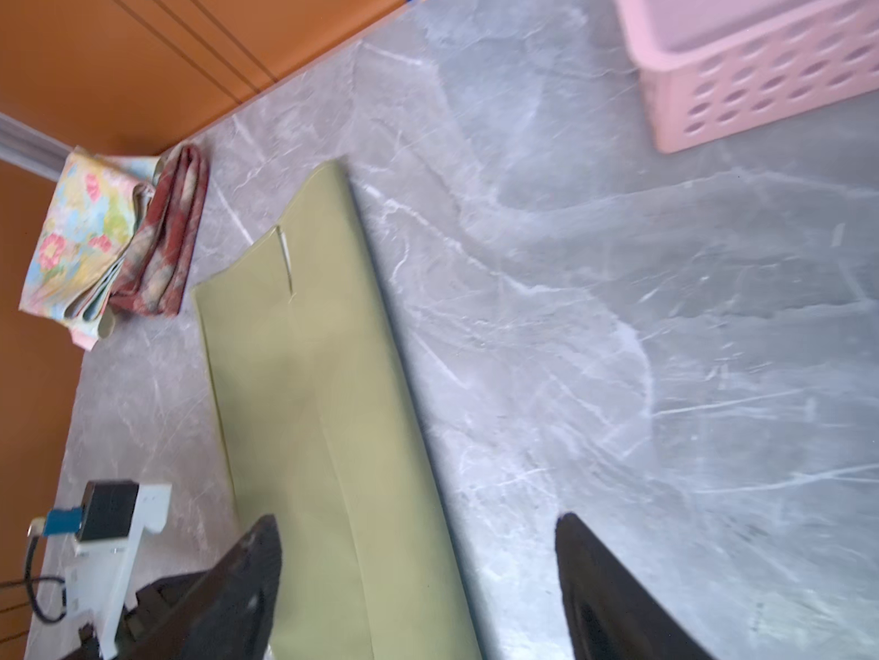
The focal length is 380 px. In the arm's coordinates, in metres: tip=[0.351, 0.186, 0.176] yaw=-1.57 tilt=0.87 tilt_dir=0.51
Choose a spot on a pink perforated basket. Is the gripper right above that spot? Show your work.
Pink perforated basket: pixel (738, 62)
Where the gripper would land: (544, 471)
Gap right in the image ≈ 0.113 m
Gap up in the image ≈ 0.170 m
Image right, in the arm's axes = (cos(yaw), sin(yaw)) = (cos(-1.57), sin(-1.57)) = (0.001, -1.000)
Image up, in the arm's axes = (-sin(yaw), cos(yaw)) = (1.000, 0.001)
Move = gap right × image right + gap up × image up = 0.113 × (0.001, -1.000) + 0.170 × (1.000, 0.001) = (0.170, -0.113) m
Goal = tip + move = (0.351, 0.186) + (0.170, -0.113) = (0.521, 0.073) m
Distance to move = √(0.170² + (-0.113)²) = 0.204 m
Lined up (within 0.02 m)? 0.204 ≥ 0.02, so no
